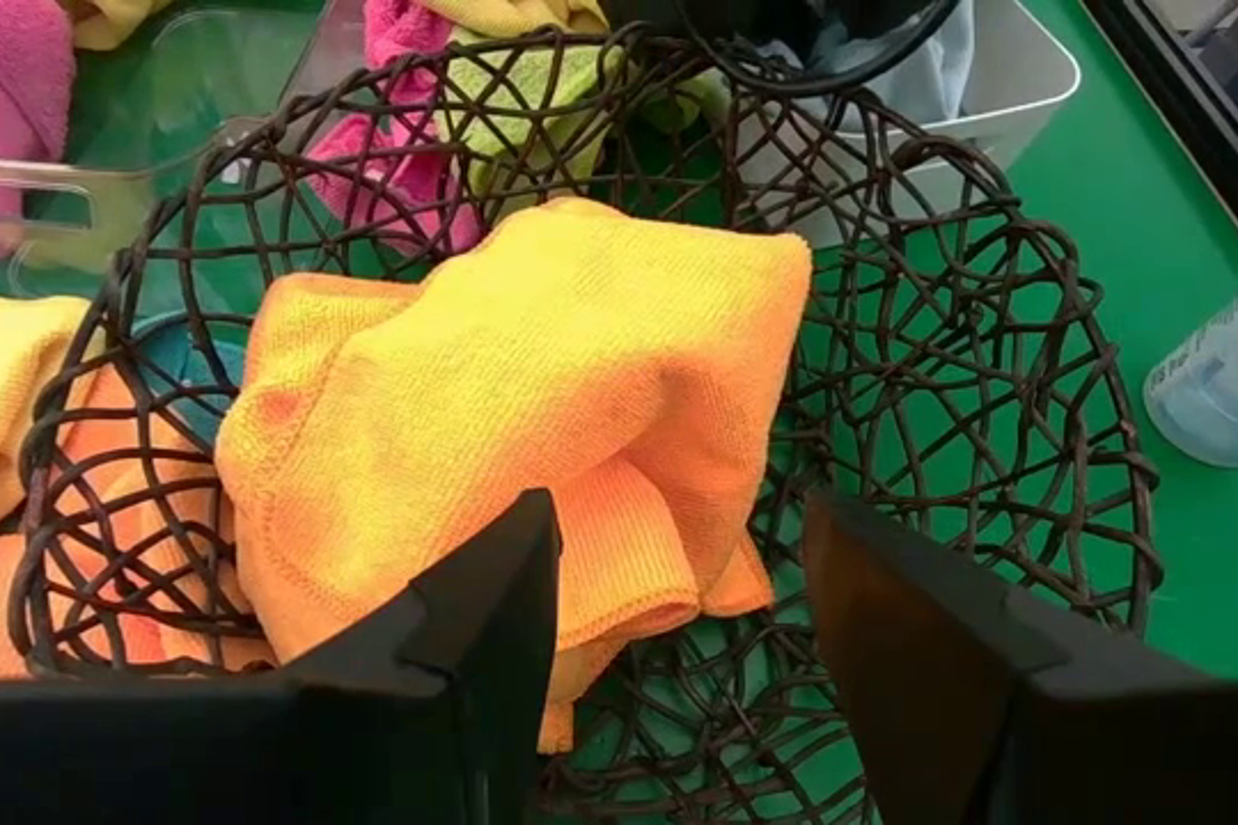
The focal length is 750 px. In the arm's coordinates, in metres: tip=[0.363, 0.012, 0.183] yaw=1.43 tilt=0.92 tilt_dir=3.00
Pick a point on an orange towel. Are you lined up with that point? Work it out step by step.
Orange towel: at (519, 393)
Spot straight below the gripper: (638, 736)
Offset right in the image: about -0.034 m
Offset up in the image: about 0.062 m
Image right, in the arm's axes = (cos(yaw), sin(yaw)) = (cos(1.43), sin(1.43)) = (0.140, 0.990)
Image up, in the arm's axes = (-sin(yaw), cos(yaw)) = (-0.990, 0.140)
Move = offset right * image right + offset up * image up = -0.034 * (0.140, 0.990) + 0.062 * (-0.990, 0.140) = (-0.066, -0.025) m
Goal = tip + move = (0.363, 0.012) + (-0.066, -0.025) = (0.297, -0.013) m
Distance to move = sqrt((-0.066)^2 + (-0.025)^2) = 0.071 m
Lined up (within 0.02 m)? 0.071 >= 0.02, so no
